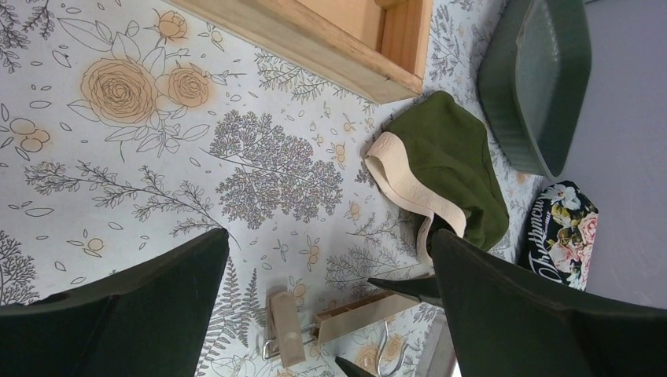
Fingertips to the green cloth at (x=438, y=129), what's the distance?
Answer:
approximately 30.2 centimeters
